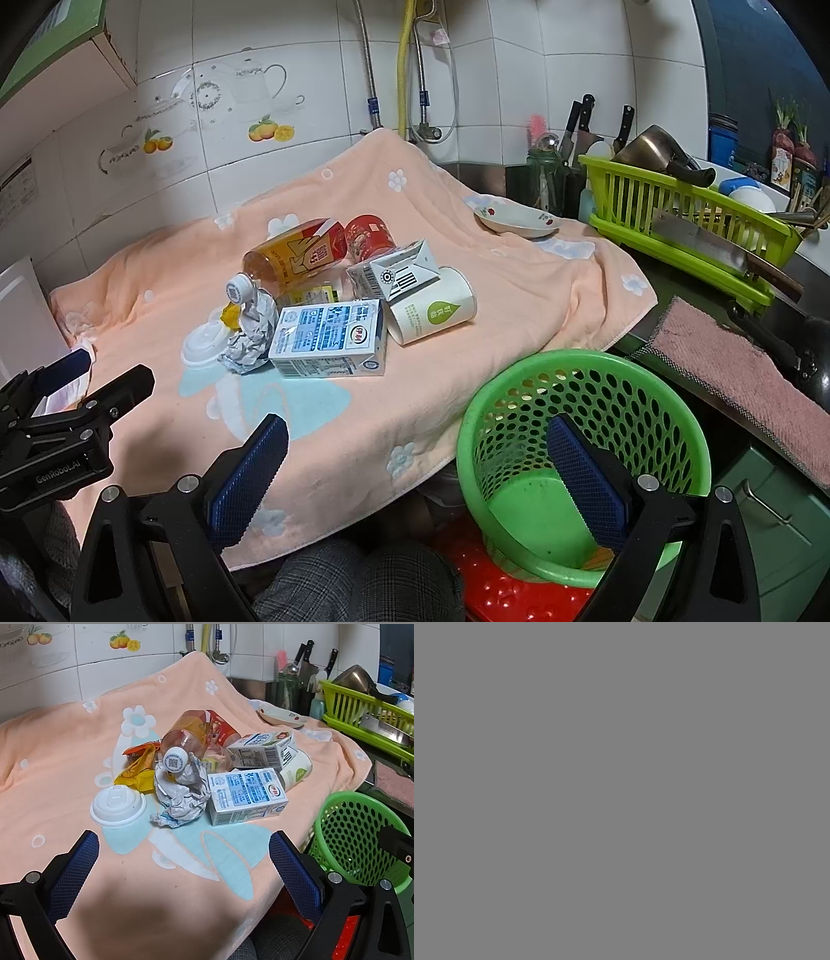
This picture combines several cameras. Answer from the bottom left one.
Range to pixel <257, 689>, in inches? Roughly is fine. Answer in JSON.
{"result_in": 31}

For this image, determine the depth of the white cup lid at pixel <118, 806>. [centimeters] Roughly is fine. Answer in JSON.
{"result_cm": 29}

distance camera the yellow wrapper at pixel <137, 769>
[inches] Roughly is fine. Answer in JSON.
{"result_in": 13}

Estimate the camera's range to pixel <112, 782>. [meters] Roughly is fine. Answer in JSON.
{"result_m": 0.37}

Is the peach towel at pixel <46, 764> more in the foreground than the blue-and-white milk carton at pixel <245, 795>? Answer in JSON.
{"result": false}

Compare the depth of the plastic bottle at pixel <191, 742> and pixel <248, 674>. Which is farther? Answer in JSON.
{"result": "pixel <248, 674>"}

